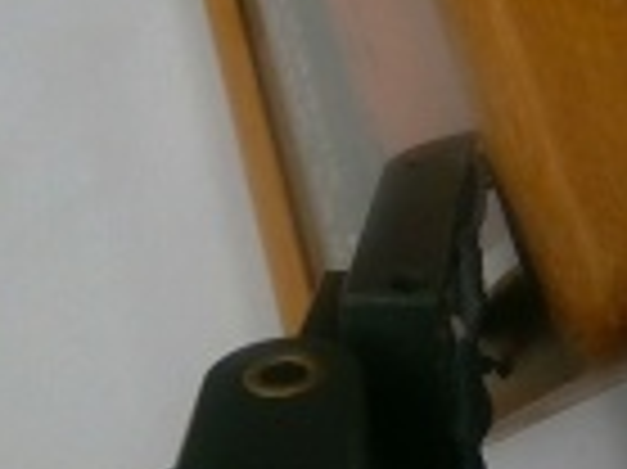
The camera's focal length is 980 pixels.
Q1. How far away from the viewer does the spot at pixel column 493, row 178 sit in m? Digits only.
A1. 0.09

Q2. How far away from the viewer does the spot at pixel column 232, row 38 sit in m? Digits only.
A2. 0.22

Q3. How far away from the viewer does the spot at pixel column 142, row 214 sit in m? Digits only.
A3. 0.23

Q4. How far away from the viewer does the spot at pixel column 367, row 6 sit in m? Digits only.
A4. 0.13

